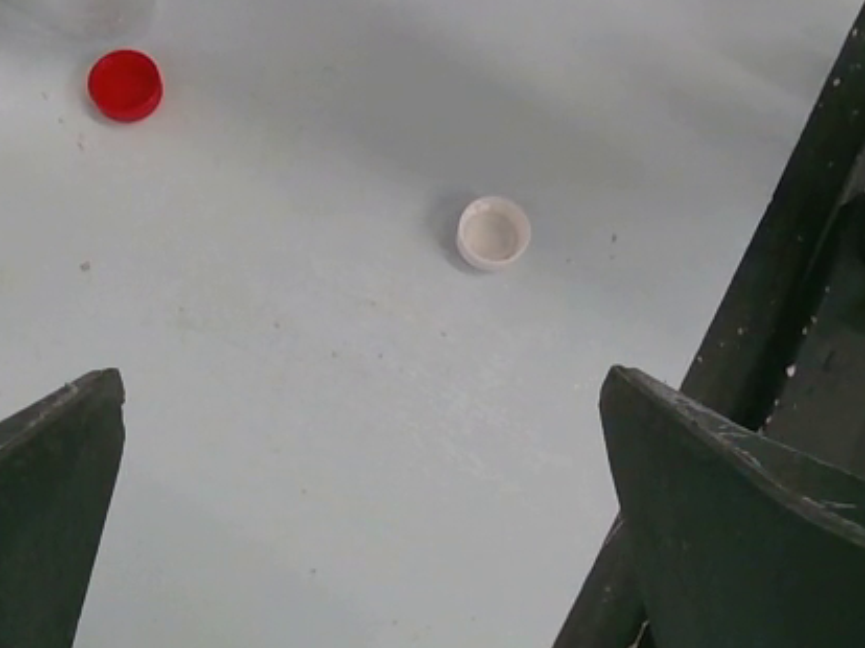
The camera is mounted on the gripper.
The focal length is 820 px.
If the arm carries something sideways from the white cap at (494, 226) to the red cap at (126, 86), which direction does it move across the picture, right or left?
left
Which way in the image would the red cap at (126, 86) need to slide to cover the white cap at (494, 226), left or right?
right
